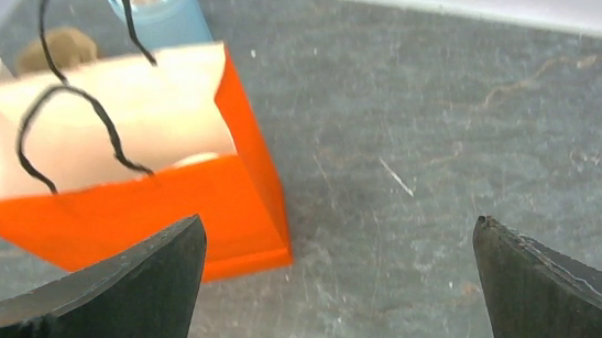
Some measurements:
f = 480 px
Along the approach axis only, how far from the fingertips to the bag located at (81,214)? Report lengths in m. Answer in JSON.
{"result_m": 0.12}
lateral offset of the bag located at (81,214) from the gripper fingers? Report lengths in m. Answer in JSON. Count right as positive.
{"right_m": -0.20}
